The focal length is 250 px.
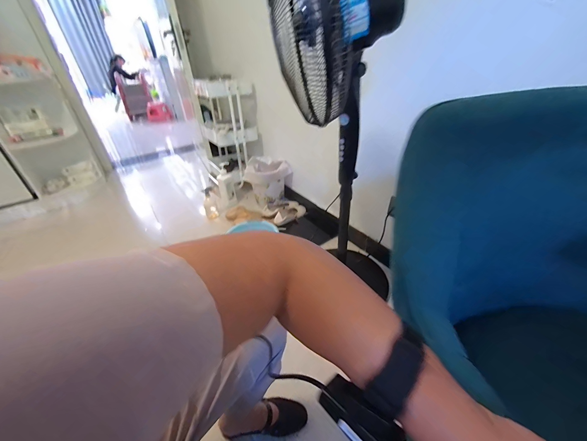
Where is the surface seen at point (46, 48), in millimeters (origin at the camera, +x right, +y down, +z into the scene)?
(-1690, -1174, 1709)

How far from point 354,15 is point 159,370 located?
667 mm

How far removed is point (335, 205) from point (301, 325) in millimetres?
935

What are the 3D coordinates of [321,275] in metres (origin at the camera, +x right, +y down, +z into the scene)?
(0.023, 0.046, 0.207)

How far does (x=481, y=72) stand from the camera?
647mm

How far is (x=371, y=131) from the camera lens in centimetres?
82.4

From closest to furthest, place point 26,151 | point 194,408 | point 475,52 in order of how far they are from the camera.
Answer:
point 194,408
point 475,52
point 26,151

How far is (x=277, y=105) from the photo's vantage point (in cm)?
242.9

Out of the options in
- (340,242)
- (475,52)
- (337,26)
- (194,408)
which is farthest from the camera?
(340,242)

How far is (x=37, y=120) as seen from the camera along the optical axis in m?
1.59

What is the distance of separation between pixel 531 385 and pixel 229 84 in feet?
5.50

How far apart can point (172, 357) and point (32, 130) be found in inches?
88.12

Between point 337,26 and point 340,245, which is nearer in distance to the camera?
point 337,26

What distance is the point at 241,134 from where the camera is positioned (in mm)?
1594

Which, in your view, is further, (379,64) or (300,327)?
(379,64)

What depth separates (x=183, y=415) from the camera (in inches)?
14.86

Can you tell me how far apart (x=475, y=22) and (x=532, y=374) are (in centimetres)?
75.8

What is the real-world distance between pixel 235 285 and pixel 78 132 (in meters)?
2.29

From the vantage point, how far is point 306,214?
1.51 meters

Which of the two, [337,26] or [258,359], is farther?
[337,26]

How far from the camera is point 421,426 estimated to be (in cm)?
17.9

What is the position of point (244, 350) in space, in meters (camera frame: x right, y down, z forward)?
(-0.077, 0.205, 0.393)

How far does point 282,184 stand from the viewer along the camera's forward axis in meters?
1.58
